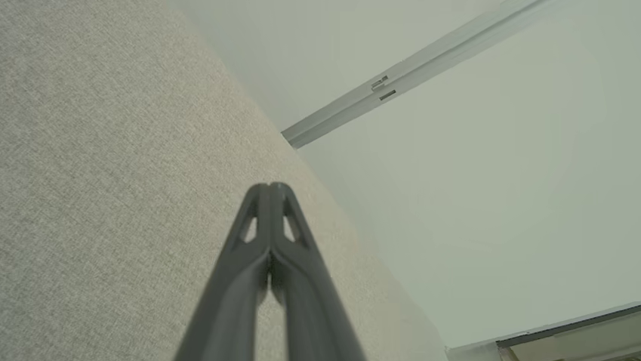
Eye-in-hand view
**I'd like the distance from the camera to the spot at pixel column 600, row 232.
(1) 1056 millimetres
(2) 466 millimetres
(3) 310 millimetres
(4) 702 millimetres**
(1) 1056 millimetres

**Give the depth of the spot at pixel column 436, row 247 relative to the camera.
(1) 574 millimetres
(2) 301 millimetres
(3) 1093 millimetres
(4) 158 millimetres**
(3) 1093 millimetres

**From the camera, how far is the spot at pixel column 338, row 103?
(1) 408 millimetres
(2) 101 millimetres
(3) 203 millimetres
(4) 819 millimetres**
(4) 819 millimetres

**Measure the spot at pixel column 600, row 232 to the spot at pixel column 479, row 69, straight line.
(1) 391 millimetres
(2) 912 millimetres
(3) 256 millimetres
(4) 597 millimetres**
(4) 597 millimetres

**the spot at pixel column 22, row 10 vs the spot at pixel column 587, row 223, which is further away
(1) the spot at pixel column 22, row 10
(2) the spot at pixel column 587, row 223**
(2) the spot at pixel column 587, row 223

